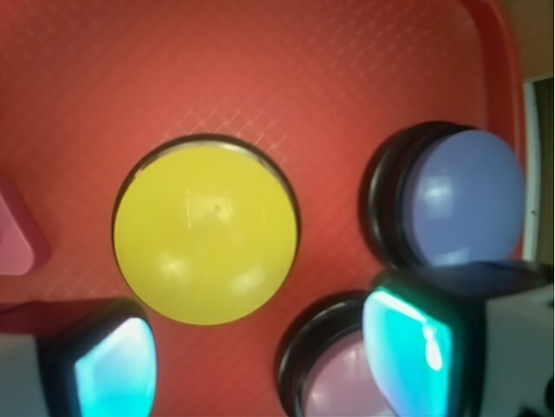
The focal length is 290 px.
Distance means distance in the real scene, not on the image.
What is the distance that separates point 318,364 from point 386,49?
0.534ft

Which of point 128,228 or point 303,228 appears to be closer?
point 128,228

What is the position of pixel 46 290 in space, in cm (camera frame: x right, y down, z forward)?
(-10.9, 3.9, 13.5)

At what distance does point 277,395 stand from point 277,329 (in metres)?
0.042

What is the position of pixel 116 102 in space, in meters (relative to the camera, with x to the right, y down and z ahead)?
(-0.070, -0.052, 0.132)

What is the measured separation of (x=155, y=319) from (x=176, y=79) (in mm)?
120

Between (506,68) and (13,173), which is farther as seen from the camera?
(506,68)

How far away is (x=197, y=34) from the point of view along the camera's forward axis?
134mm

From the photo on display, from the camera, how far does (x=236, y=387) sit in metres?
0.156

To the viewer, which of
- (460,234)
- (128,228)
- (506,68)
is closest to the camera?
(128,228)

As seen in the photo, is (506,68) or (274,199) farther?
(506,68)

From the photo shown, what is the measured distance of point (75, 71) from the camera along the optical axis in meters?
0.127

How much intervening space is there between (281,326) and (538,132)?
0.726 ft

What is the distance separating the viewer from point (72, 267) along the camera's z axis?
0.136m

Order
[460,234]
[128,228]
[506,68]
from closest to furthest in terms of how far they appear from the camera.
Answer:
[128,228] < [460,234] < [506,68]

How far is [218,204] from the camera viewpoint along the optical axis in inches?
4.13

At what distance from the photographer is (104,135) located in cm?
13.3

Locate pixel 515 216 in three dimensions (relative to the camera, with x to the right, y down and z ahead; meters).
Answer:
(0.124, 0.002, 0.130)

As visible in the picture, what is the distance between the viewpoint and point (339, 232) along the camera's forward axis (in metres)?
0.153

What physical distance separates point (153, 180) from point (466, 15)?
0.199 m

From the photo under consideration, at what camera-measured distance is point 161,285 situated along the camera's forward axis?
108mm

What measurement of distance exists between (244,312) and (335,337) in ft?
0.159

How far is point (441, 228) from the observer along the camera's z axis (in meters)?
0.125
